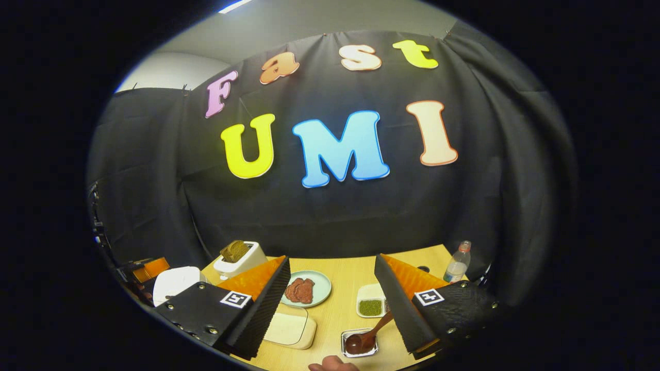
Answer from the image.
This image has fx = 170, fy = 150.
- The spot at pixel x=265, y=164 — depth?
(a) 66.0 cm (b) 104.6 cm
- (a)
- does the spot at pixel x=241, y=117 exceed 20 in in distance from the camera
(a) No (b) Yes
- (b)
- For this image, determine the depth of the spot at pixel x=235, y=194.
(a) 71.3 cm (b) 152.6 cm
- (a)
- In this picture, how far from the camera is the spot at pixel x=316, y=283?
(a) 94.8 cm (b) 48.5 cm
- (b)
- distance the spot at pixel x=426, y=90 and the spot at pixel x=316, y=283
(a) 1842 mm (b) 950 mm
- (b)
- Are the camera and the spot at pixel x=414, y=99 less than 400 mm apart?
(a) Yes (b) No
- (b)
